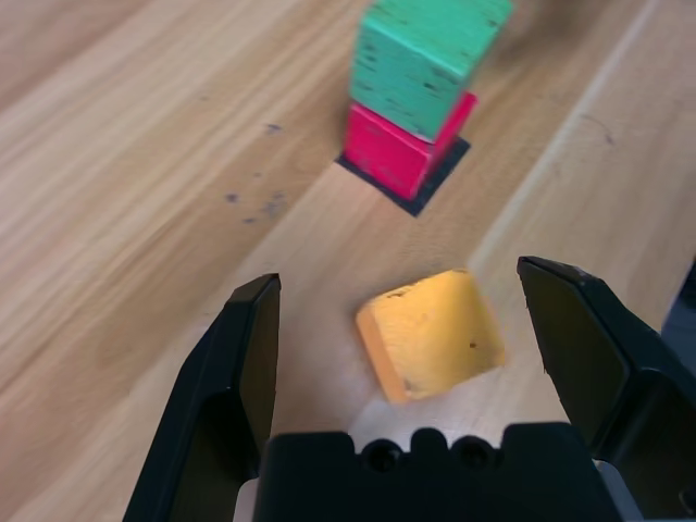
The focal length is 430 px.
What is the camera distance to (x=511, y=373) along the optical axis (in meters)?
0.19

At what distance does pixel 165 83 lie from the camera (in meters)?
0.22

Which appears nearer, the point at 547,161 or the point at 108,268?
the point at 108,268

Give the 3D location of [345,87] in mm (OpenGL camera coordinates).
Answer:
(-2, 93, -227)

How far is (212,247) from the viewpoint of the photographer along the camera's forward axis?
19.3cm

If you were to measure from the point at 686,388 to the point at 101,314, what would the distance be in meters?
0.19

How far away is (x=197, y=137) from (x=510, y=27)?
19.2 centimetres

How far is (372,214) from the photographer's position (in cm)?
20.5

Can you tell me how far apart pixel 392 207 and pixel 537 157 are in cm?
8.6

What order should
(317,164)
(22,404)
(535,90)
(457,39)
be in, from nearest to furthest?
(457,39)
(22,404)
(317,164)
(535,90)

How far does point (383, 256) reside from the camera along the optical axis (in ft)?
0.65

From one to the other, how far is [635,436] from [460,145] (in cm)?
17.3

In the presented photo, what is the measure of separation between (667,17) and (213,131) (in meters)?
0.28

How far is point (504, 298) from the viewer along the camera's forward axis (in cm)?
19.8

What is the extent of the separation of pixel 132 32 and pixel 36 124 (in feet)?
0.23

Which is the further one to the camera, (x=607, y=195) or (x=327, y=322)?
(x=607, y=195)

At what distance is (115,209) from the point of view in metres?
0.19

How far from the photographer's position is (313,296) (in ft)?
0.62

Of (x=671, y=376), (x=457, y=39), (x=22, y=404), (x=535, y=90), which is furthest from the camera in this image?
(x=535, y=90)

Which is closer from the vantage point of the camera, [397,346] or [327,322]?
[397,346]

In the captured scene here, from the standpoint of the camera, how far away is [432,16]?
0.466ft

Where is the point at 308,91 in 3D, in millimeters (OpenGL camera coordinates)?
(-21, 89, -224)

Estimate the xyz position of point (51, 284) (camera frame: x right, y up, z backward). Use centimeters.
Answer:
(-12.7, -1.0, -18.0)
